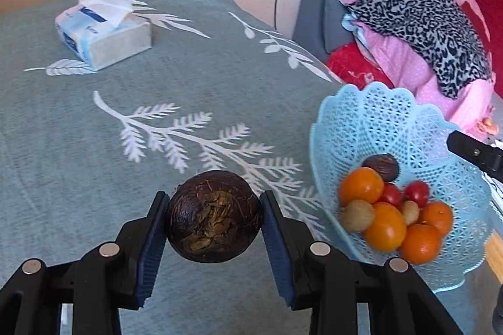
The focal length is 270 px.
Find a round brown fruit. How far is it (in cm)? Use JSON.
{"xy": [213, 220], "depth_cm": 9.7}
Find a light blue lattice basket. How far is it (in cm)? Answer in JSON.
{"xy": [379, 119], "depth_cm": 25.9}
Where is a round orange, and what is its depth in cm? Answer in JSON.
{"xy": [364, 185], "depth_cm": 19.0}
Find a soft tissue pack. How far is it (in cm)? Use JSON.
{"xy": [99, 29], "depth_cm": 29.3}
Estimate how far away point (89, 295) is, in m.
0.053
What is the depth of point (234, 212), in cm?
9.9
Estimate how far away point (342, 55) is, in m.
1.340
